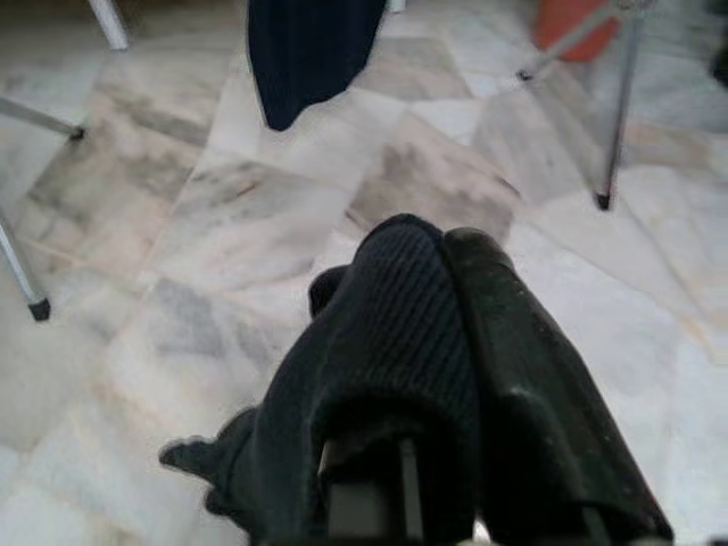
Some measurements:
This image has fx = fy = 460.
The offset in depth of pixel [667, 218] relative to pixel [677, 385] is 161mm.
The camera is separated from pixel [341, 115] by 1037mm.
Relative to the camera, pixel [436, 141] is deeper than pixel [659, 432] by 296mm.
Pixel [146, 280] lies at roughly 818mm from the camera.
